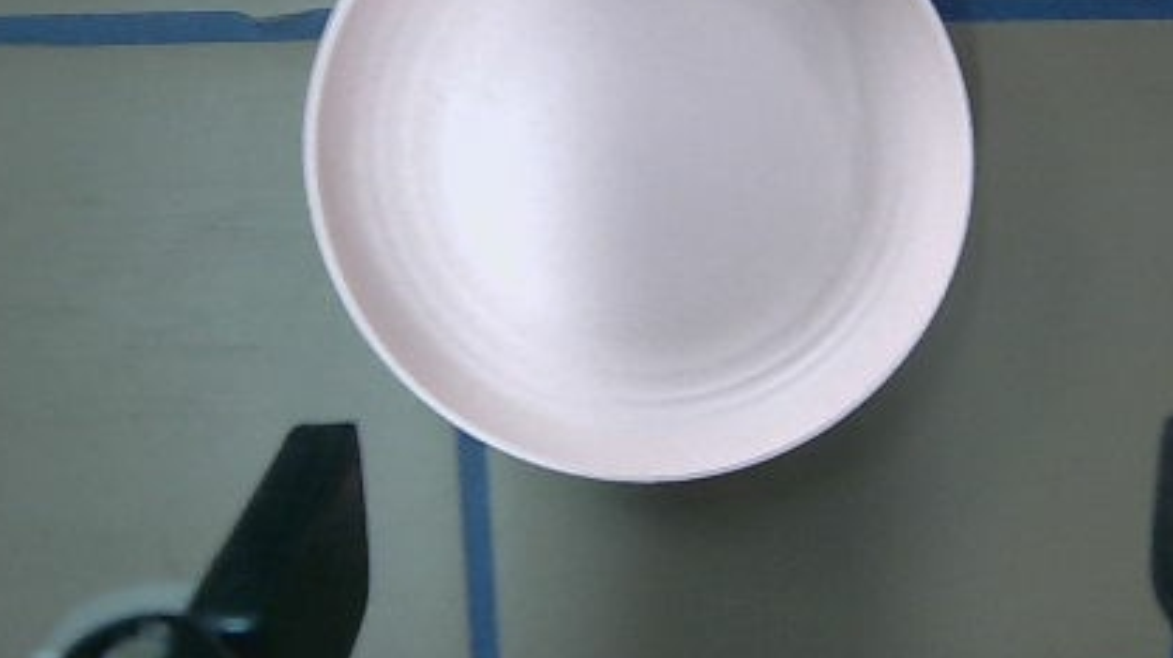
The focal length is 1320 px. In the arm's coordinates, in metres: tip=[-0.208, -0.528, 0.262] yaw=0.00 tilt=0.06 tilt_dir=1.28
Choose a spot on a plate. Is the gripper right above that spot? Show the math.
Plate: at (634, 144)
Where the gripper would land: (703, 144)
Gap right in the image ≈ -0.022 m
Gap up in the image ≈ 0.000 m
Image right, in the arm's axes = (cos(yaw), sin(yaw)) = (cos(0.00), sin(0.00)) = (1.000, 0.000)
Image up, in the arm's axes = (-sin(yaw), cos(yaw)) = (0.000, 1.000)
Move = gap right * image right + gap up * image up = -0.022 * (1.000, 0.000) + 0.000 * (0.000, 1.000) = (-0.022, 0.000) m
New position = tip + move = (-0.208, -0.528) + (-0.022, 0.000) = (-0.230, -0.528) m
Length of the move = sqrt((-0.022)^2 + 0.000^2) = 0.022 m
Lined up (within 0.02 m)? 0.022 >= 0.02, so no
